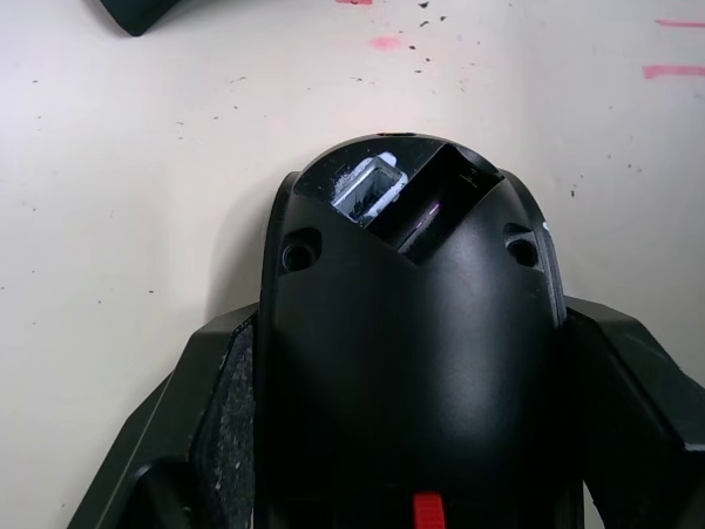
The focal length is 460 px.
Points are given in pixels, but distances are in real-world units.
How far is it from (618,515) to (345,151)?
0.257 ft

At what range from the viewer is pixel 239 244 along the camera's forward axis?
11.2 centimetres

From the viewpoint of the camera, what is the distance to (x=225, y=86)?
0.130 m

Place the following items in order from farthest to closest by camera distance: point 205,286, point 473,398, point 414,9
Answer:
point 414,9 → point 205,286 → point 473,398

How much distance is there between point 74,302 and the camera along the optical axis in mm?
108

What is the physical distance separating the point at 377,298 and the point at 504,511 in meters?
0.039

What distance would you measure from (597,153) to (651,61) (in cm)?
3.9

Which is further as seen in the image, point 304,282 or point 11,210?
point 11,210

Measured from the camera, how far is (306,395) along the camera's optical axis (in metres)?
0.075

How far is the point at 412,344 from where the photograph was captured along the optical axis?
7.6cm

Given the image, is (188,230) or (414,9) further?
(414,9)

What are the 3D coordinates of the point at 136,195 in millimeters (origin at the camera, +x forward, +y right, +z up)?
(118, -55, 18)

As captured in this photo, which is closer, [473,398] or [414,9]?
[473,398]

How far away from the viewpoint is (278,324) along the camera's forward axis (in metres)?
0.080

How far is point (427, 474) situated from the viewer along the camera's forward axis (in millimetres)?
71

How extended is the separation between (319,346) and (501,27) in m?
0.117

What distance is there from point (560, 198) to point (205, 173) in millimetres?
92

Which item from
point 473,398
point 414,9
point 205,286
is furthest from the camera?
point 414,9

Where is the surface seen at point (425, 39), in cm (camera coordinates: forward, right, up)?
(13.7, 2.2, 6.8)

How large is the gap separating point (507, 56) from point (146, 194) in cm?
10.9

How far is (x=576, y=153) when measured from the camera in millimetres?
121

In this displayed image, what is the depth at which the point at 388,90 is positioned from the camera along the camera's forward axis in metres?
0.130

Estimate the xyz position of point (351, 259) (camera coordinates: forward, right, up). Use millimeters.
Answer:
(82, 0, 1)
